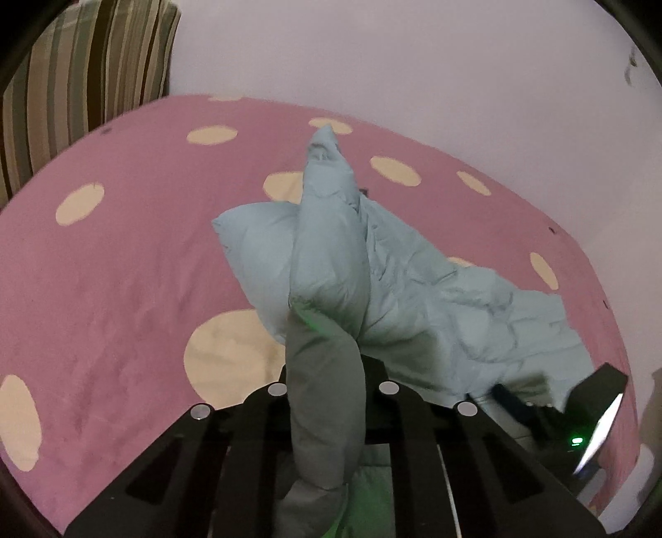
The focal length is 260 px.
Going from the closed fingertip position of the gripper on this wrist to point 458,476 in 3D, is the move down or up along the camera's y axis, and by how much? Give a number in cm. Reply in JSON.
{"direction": "down", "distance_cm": 1.8}

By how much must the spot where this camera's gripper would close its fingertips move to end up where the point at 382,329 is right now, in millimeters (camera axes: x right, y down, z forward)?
(34, 0, 43)

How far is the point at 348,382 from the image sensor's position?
75 mm

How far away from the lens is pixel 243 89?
1.994ft

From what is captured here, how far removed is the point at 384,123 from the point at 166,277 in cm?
69.9

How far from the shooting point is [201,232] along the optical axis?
255mm

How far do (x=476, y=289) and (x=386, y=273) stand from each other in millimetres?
104

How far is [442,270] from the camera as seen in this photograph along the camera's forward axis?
0.791ft

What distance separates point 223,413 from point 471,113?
2.729 feet

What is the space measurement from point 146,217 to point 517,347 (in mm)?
447

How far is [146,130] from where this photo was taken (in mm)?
389

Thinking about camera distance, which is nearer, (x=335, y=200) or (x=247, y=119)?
(x=335, y=200)

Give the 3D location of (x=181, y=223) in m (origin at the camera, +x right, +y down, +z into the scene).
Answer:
(-0.178, -0.066, 0.255)

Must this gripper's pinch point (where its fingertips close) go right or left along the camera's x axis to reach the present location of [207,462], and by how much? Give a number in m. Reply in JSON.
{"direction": "left", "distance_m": 0.033}

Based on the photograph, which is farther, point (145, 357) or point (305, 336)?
point (145, 357)

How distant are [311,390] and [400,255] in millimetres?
184

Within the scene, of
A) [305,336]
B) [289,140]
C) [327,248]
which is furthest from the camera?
[289,140]

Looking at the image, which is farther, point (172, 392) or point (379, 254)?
point (379, 254)

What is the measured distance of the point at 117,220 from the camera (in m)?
0.230

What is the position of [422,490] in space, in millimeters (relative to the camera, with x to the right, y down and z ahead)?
(19, 45, 38)

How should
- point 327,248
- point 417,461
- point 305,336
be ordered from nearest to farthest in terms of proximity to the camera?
1. point 417,461
2. point 305,336
3. point 327,248

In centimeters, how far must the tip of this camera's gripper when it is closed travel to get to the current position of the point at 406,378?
8.4

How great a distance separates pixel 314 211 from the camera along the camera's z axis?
0.452 ft

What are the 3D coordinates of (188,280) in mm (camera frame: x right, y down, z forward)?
(-137, 1, 215)

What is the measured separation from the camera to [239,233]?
0.512 feet

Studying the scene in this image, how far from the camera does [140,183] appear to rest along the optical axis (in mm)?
279

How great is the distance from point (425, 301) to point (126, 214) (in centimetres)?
35.9
